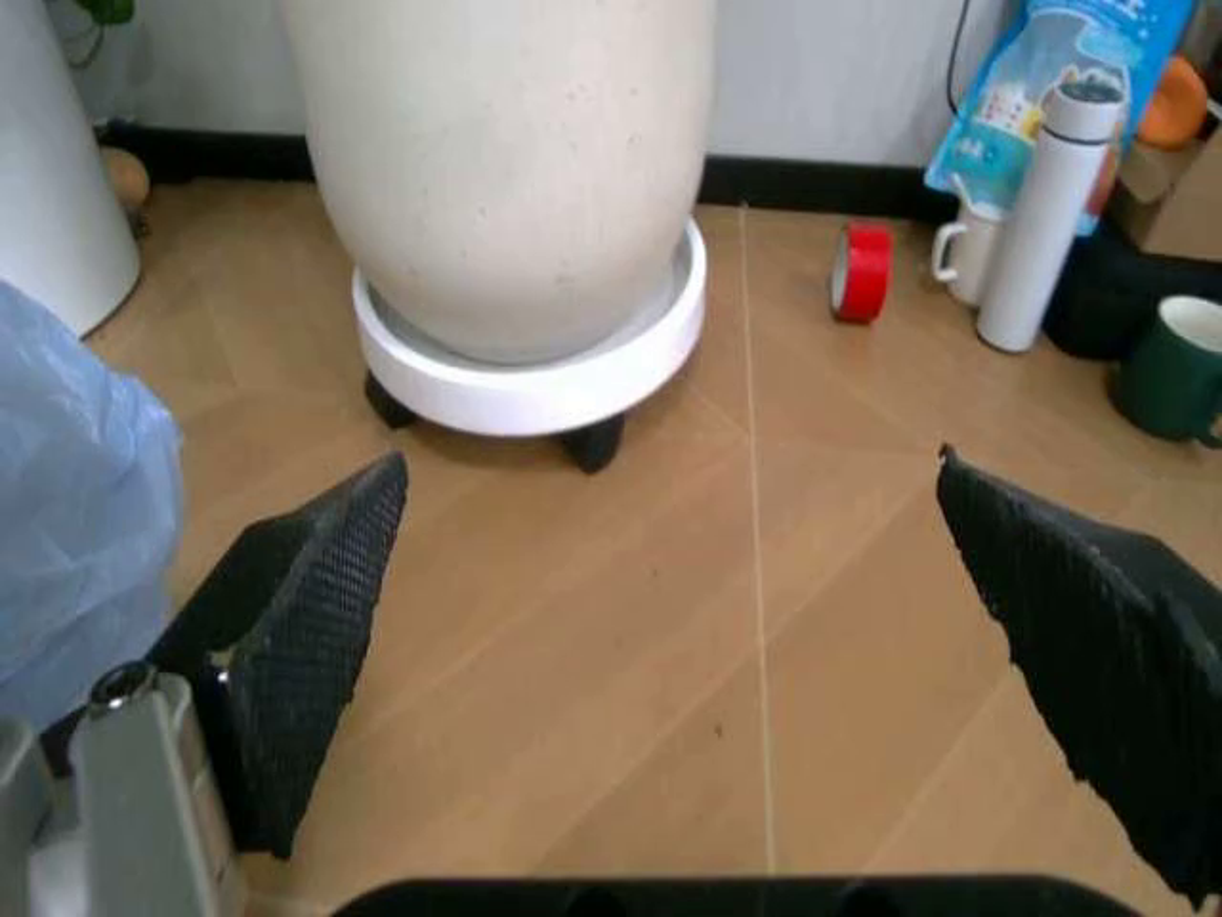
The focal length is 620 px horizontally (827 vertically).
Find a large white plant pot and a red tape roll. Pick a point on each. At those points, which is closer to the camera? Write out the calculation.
Large white plant pot: at (506, 172), depth ≈ 46.3 cm
Red tape roll: at (863, 270), depth ≈ 74.1 cm
Comparison: 46.3 < 74.1
Closer: large white plant pot
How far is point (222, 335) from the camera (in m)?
0.802
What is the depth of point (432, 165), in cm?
46.3
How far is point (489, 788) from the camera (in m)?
0.461
